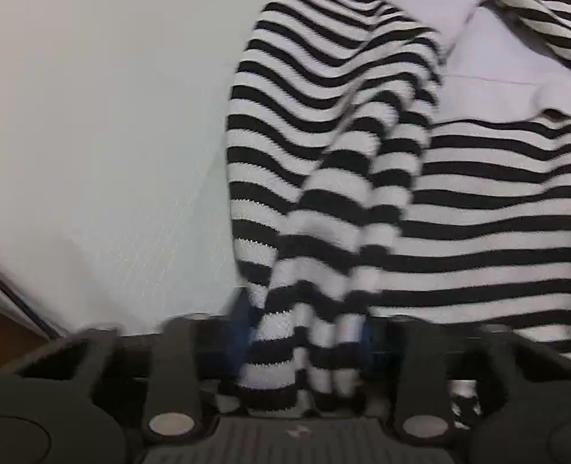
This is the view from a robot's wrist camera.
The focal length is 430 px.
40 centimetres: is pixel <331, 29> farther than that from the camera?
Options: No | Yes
No
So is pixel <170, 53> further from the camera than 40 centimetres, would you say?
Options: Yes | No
No
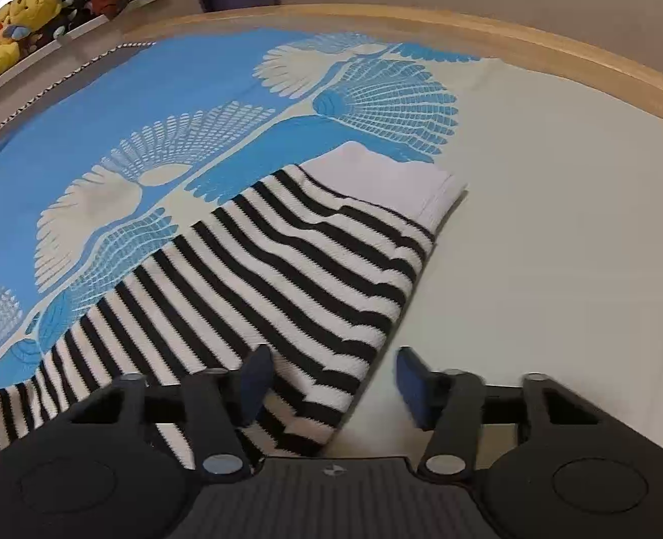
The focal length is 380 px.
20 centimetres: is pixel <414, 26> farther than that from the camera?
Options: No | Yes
Yes
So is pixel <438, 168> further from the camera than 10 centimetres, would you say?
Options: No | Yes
Yes
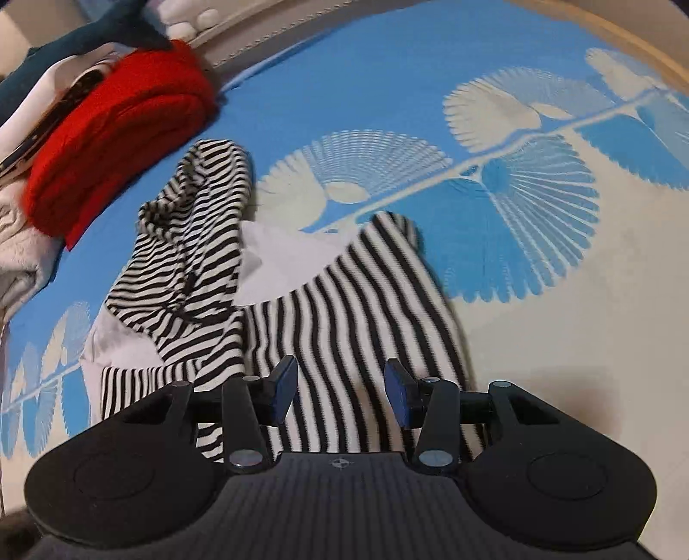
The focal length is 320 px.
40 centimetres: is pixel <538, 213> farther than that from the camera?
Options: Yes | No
No
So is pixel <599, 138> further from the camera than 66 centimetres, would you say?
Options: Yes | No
No
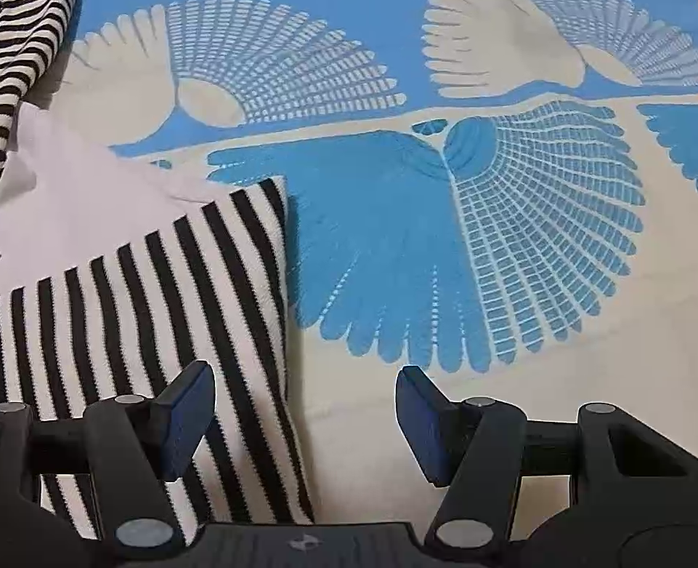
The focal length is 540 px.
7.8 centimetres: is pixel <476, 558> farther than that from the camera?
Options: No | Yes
No
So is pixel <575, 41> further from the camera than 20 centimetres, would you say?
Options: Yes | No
Yes
